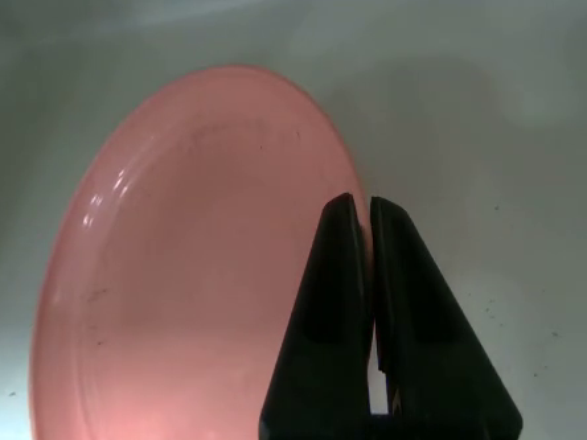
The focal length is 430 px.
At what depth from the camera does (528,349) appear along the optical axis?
173mm

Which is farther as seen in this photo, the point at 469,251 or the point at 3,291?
the point at 3,291

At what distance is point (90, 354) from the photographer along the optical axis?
197 millimetres

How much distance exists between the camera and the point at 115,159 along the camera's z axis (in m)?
0.213

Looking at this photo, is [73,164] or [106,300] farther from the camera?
[73,164]

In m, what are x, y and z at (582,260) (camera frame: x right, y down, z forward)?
(0.136, 0.019, 0.190)

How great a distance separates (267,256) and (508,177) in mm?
159

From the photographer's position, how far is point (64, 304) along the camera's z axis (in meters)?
0.209

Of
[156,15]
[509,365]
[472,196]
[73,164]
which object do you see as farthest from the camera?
[156,15]

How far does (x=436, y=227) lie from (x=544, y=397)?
0.326 feet

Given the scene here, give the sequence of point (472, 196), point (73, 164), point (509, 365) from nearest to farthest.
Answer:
1. point (509, 365)
2. point (472, 196)
3. point (73, 164)

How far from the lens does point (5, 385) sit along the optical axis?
10.16 inches

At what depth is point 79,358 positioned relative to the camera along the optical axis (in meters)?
0.197

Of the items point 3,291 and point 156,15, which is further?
point 156,15

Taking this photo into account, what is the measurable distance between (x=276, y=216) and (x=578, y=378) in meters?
0.134

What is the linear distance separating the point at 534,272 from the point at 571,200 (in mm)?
52

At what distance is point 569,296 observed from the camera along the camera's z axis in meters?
0.181

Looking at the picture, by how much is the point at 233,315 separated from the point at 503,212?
15.3cm

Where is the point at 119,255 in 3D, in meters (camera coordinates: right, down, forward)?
(-0.079, 0.016, 0.204)

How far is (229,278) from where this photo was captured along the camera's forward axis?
0.172 metres

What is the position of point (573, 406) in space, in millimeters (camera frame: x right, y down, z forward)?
(106, 71, 153)

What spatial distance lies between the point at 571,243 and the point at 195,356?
181 millimetres

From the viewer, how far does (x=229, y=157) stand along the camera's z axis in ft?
0.578
